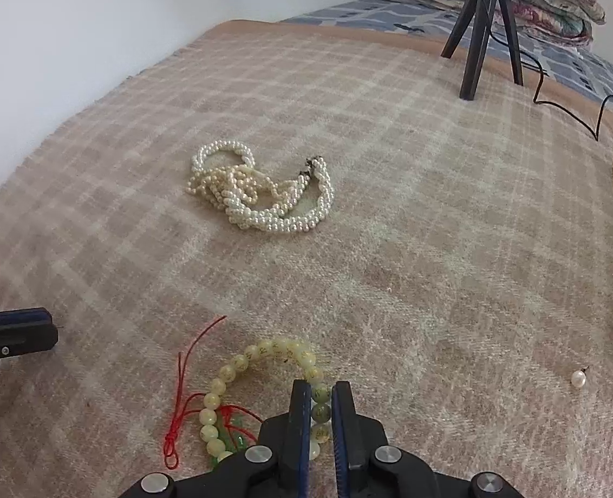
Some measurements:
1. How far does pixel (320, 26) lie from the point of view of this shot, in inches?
19.8 inches
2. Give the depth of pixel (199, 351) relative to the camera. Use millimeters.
151 millimeters
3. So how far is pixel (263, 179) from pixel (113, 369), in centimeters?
14.7 centimeters
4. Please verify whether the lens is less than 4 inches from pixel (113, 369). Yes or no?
No
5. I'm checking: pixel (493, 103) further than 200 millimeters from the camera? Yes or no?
Yes
